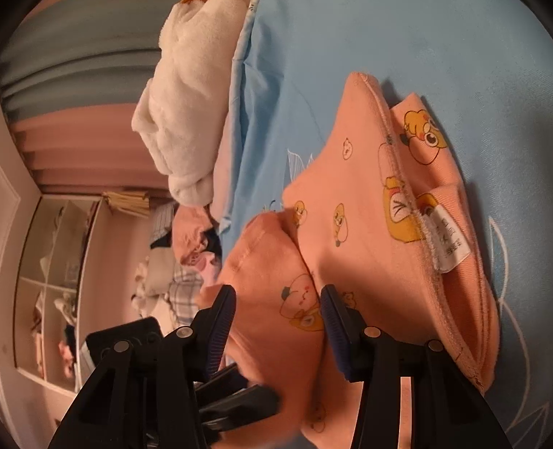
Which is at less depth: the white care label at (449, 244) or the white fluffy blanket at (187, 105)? The nearer one is the white care label.
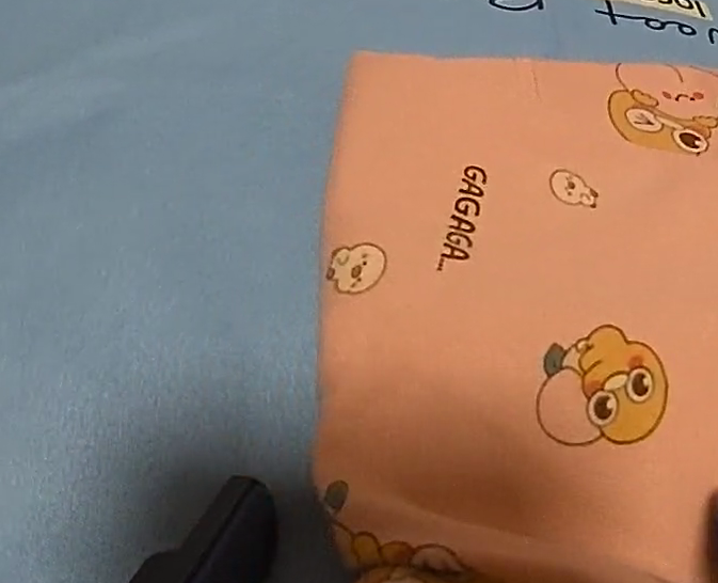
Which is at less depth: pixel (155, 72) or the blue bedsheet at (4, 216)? The nearer one is the blue bedsheet at (4, 216).
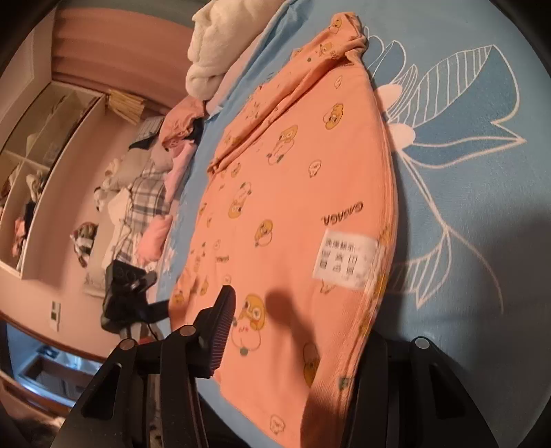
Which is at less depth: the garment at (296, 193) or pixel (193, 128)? The nearer one is the garment at (296, 193).
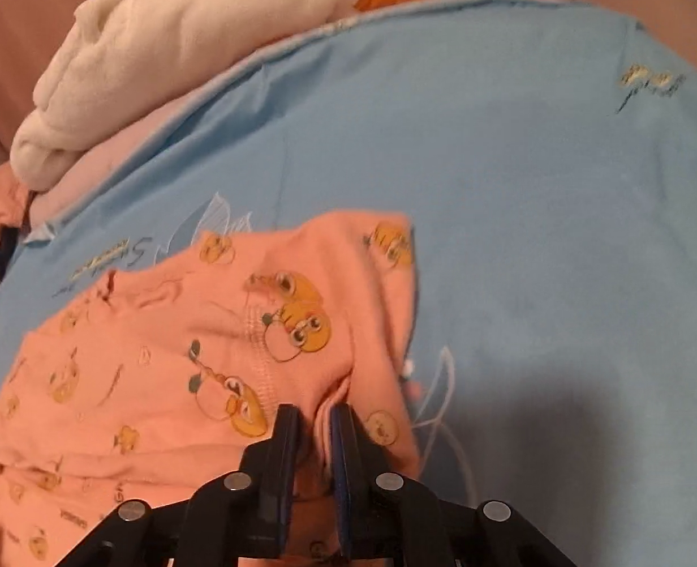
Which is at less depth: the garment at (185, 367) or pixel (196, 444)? The nearer one is pixel (196, 444).
